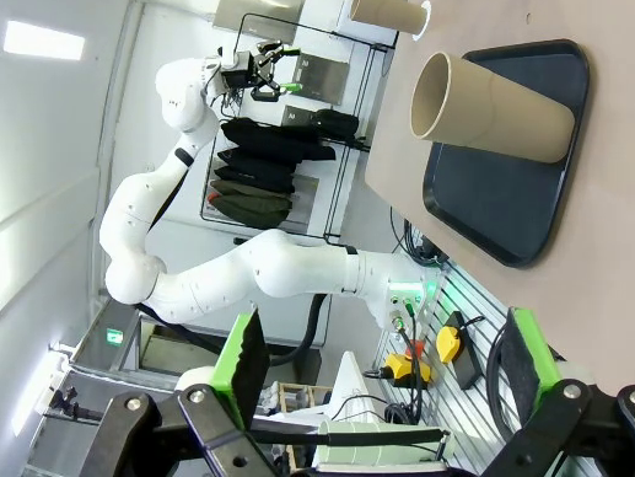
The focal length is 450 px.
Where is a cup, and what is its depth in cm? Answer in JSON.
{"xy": [464, 105], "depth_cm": 38.1}
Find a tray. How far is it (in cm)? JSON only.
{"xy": [498, 199], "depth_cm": 55.3}
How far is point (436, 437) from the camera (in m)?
0.661
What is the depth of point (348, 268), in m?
0.956
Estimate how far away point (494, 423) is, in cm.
66.2
